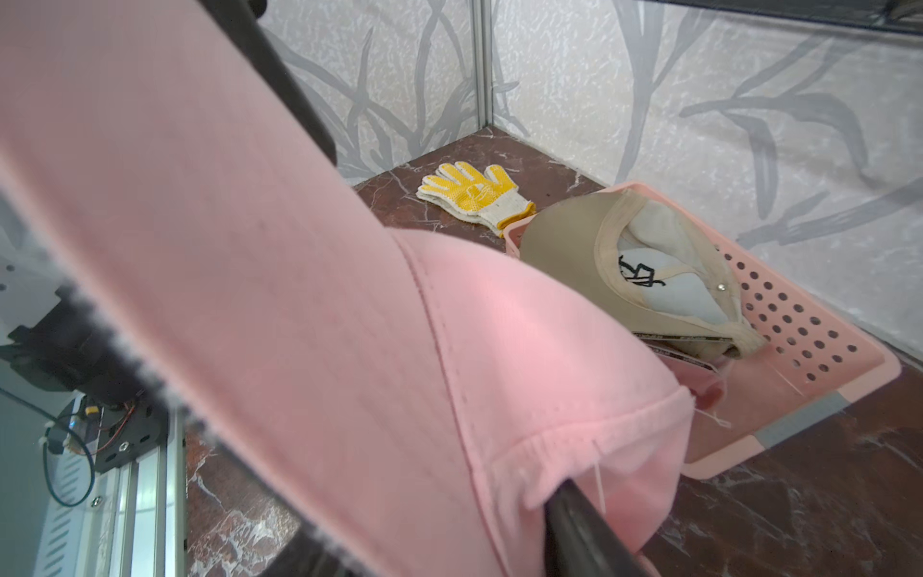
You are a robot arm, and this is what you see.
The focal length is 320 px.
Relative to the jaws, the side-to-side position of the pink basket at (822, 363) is 0.34 metres right.
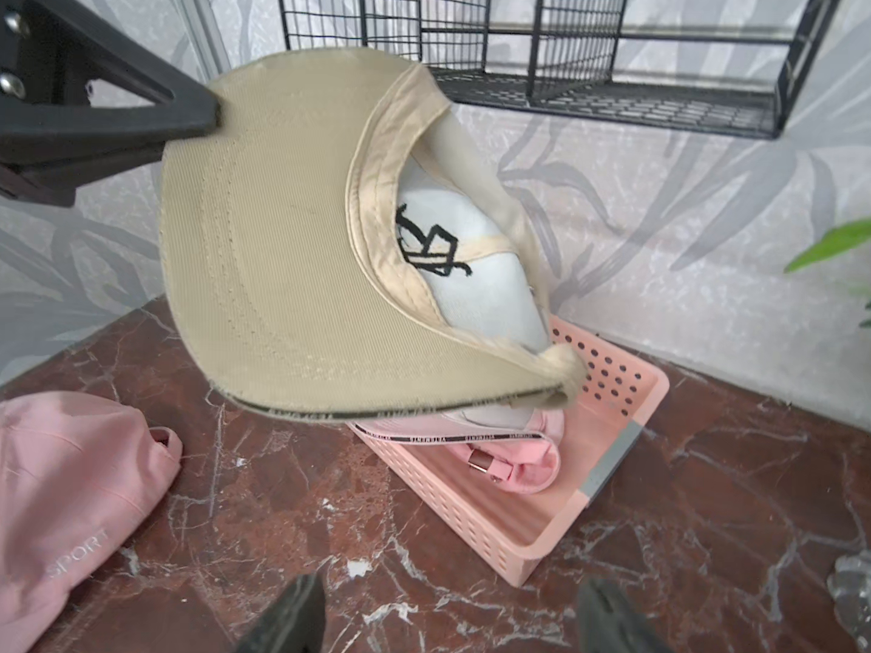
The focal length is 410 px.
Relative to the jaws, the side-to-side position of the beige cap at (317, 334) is 0.06 metres left.
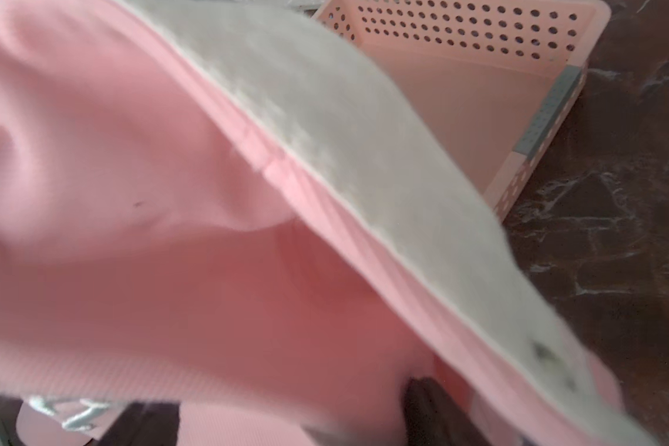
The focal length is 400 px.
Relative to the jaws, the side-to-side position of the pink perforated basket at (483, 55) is 0.21 metres right.
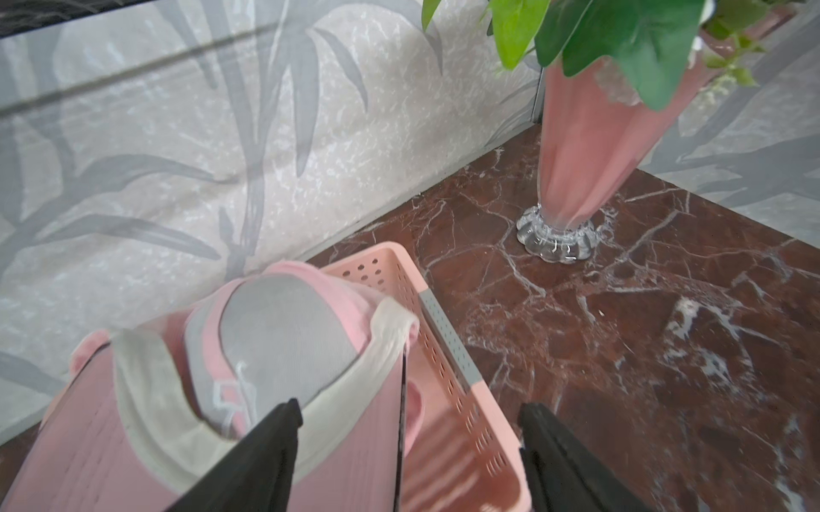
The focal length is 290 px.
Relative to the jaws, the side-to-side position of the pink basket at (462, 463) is 0.04 metres right.
